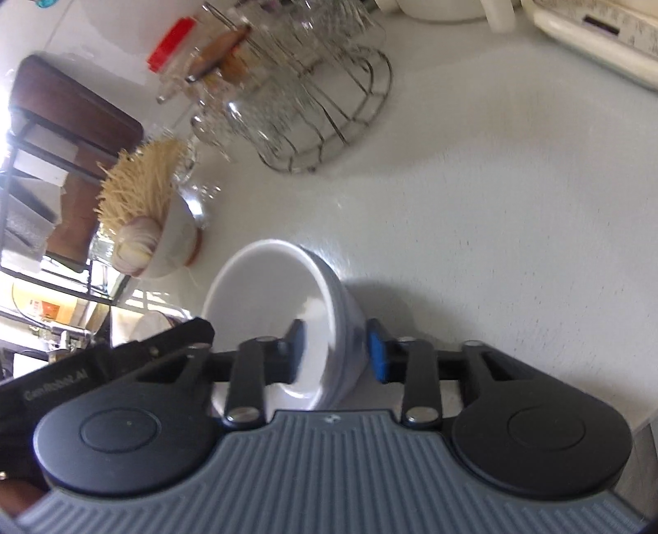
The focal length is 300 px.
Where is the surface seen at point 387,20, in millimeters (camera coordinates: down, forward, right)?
(-274, 279, 65)

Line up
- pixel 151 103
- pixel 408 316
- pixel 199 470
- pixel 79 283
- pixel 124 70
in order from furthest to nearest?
pixel 79 283
pixel 151 103
pixel 124 70
pixel 408 316
pixel 199 470

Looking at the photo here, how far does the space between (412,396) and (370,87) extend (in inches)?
10.36

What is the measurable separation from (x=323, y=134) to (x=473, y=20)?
0.649 feet

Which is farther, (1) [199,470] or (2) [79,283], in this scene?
(2) [79,283]

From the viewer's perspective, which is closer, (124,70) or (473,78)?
(473,78)

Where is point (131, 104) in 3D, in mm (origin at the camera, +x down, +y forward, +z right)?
(-249, 387, -340)

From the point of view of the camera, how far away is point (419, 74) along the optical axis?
229mm

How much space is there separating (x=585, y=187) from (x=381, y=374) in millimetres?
161

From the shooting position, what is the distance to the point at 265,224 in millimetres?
284

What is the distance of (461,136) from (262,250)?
15.6cm

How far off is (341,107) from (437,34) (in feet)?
0.418

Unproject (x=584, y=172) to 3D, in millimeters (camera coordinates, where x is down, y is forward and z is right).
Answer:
(-49, 134, 154)

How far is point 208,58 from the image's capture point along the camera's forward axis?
0.164 meters

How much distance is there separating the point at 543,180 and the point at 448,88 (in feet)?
0.367

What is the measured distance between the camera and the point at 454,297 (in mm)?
167

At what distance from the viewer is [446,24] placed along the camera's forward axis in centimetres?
22.7

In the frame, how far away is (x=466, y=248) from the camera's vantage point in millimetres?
171

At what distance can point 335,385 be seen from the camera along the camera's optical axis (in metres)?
0.125

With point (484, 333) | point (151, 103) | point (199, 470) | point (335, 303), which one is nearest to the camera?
point (199, 470)

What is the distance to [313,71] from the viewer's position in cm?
31.2

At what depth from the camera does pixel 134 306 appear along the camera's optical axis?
17.39 inches
